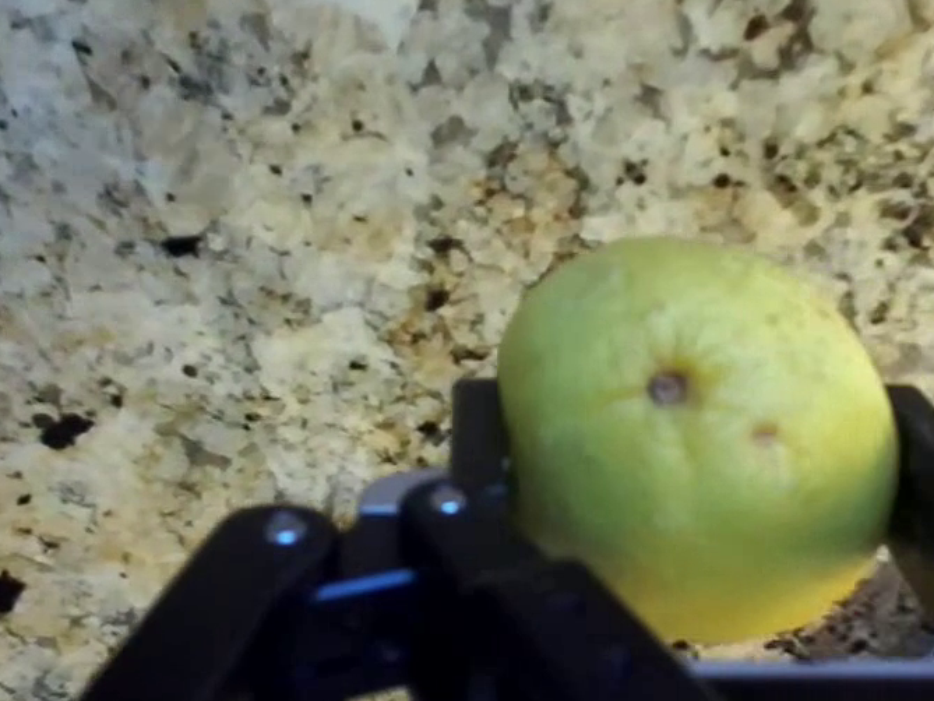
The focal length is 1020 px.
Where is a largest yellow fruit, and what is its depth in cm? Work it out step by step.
Position in the image: (698, 419)
Edge pixels: (674, 239), (728, 640)
Span in pixels = sqrt((728 - 674)**2 + (640 - 239)**2) = 405 px
Real span ~ 6.0 cm
Distance = focal length * real span / span in pixels = 1020 * 6.0 / 405 = 15.1 cm
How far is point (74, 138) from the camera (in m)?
0.258
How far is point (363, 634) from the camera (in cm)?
11.6
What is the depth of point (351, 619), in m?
0.115
